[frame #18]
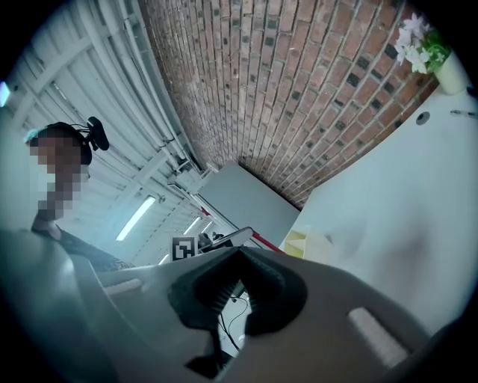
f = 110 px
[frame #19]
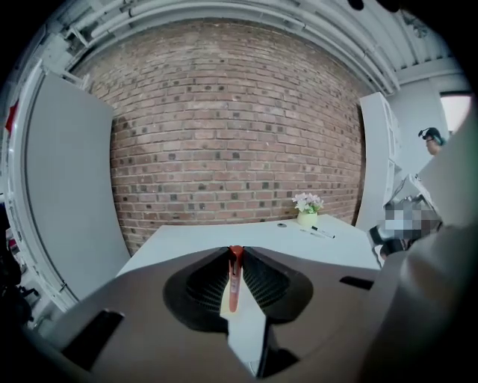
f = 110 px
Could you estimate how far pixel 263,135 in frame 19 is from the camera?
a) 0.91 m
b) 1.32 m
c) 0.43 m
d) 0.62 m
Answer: d
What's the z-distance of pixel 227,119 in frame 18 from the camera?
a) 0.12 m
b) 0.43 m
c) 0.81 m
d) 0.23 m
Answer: c
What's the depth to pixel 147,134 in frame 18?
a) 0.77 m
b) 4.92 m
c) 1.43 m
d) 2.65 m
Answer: c
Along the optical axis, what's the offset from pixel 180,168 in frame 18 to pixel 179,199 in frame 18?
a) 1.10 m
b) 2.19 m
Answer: a
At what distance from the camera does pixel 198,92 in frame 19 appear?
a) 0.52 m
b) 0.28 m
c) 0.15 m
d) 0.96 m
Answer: a
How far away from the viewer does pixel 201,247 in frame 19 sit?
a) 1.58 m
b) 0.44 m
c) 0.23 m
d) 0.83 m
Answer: b
